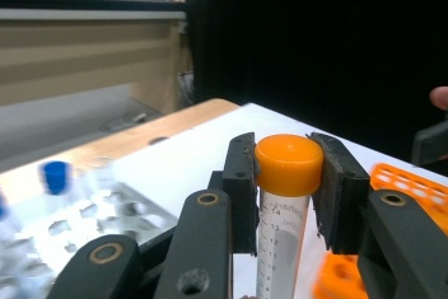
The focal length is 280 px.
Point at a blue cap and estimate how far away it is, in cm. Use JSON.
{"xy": [55, 168], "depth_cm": 18.3}
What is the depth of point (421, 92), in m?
0.970
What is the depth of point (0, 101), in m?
1.217
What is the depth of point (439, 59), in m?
0.910
